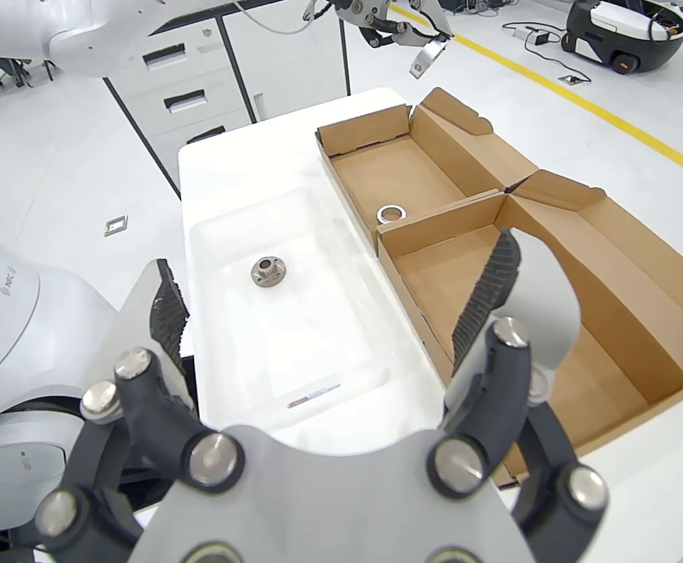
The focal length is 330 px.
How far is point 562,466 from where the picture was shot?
6.9 cm

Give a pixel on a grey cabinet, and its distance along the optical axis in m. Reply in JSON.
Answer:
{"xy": [193, 72], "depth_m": 0.907}

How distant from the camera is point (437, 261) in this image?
0.508 metres

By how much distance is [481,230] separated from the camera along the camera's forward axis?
1.737ft

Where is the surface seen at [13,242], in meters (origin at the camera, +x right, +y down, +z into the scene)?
(-1.809, -0.201, 1.702)

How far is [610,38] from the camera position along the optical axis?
1.847m

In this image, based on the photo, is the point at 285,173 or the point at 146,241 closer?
the point at 285,173

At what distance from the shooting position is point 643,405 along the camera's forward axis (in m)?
0.365

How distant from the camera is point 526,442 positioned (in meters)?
0.081

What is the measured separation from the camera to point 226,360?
0.459 meters

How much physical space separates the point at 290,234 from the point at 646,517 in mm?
572

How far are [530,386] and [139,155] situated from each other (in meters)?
2.499

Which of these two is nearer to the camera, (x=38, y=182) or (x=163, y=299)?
(x=163, y=299)

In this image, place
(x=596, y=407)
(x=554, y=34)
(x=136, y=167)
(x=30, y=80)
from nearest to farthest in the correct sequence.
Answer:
(x=596, y=407)
(x=136, y=167)
(x=554, y=34)
(x=30, y=80)

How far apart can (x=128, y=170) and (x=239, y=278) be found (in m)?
1.929

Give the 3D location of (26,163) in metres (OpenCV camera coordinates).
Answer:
(-2.334, -0.853, 2.206)

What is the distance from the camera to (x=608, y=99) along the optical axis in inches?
69.68

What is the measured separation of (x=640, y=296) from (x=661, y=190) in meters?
1.511
